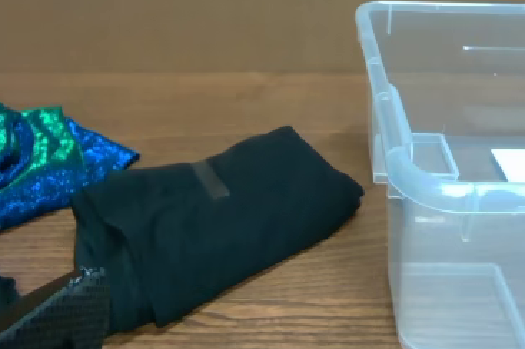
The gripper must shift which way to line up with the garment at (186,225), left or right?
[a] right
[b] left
b
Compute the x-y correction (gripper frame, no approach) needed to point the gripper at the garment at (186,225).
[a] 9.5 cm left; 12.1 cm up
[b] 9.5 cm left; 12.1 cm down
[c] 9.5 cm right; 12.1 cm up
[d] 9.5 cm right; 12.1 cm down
b
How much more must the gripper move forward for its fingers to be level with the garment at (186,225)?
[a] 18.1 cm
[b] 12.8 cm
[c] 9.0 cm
a
